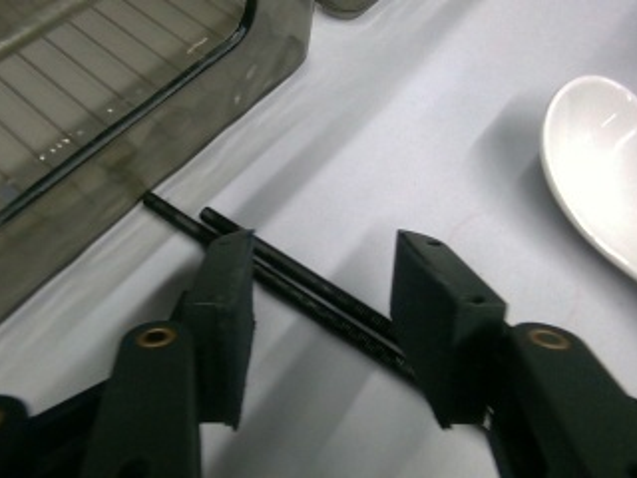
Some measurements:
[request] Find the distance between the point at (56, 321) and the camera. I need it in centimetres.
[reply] The depth is 10.5 cm.
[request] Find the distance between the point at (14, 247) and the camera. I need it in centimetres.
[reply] The depth is 8.9 cm.
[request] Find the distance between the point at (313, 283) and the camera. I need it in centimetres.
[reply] The depth is 11.8 cm.
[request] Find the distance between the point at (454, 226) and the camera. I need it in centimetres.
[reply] The depth is 13.3 cm.
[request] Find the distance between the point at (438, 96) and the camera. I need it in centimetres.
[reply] The depth is 15.3 cm.
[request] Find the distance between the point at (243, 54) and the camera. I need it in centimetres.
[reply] The depth is 11.5 cm.
